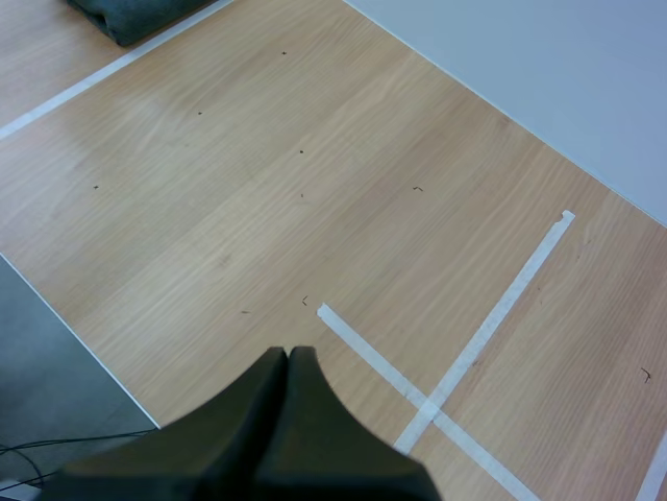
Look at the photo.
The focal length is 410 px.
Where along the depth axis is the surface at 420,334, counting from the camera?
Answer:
About 13.3 inches from the camera.
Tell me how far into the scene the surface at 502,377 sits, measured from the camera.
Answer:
That's 13.1 inches.
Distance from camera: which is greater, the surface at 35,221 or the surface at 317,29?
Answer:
the surface at 317,29
